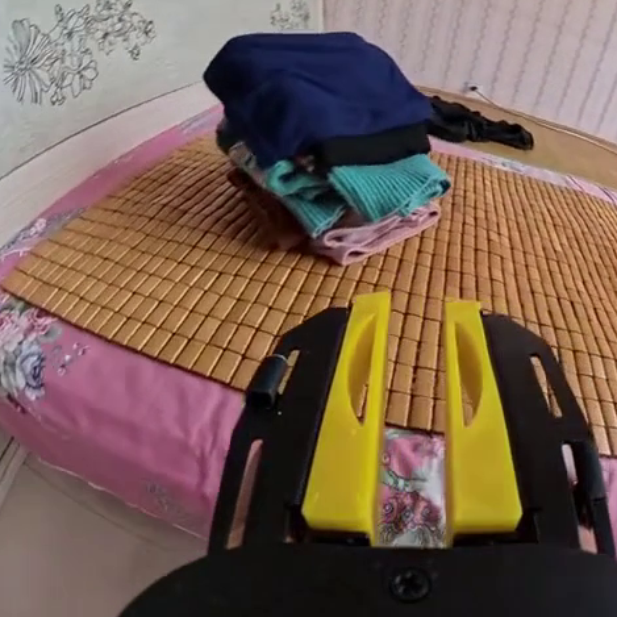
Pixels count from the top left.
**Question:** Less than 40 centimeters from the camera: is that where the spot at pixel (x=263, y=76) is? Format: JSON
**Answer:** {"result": false}

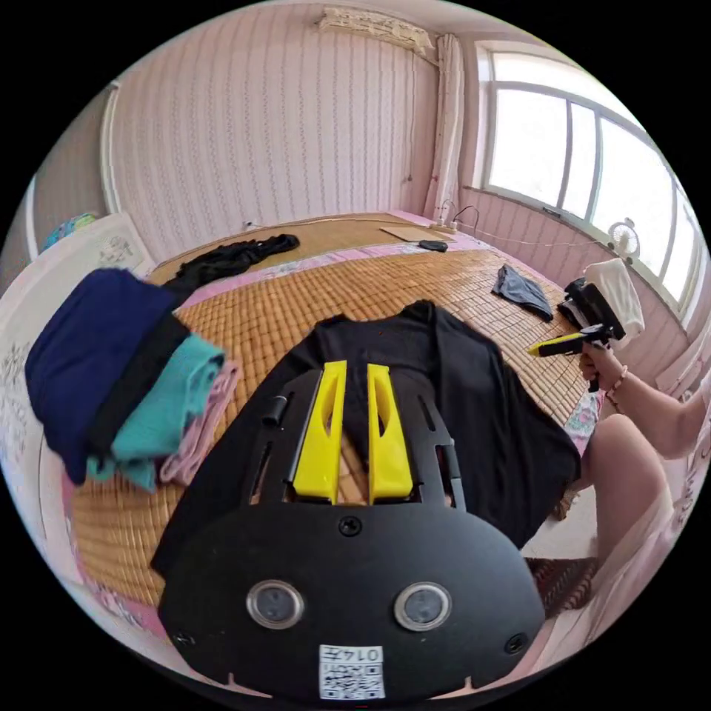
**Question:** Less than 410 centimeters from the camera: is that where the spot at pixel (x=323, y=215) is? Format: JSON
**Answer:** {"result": true}

